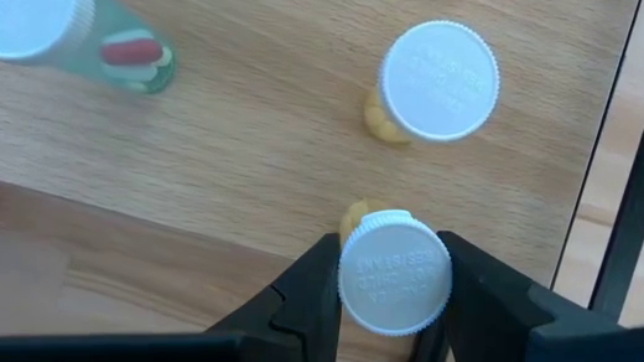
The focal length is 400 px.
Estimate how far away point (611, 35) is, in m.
0.153
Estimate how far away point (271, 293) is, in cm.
7.1
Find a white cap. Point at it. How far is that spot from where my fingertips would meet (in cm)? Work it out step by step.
Where the fingertips would meet: pixel (393, 248), depth ≈ 10.9 cm
White cap: pixel (439, 70), depth ≈ 8.7 cm
Forward = object depth - fingertip depth = 8.7 - 10.9 = -2.2 cm
Right of the fingertips ≈ 0.8 cm
Down from the fingertips ≈ -4.2 cm
Distance = √(forward² + right² + down²) = √((-2.2)² + 0.8² + (-4.2)²) = 4.8 cm
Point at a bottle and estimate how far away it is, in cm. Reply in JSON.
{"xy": [34, 16], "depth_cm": 7.9}
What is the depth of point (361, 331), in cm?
30.4
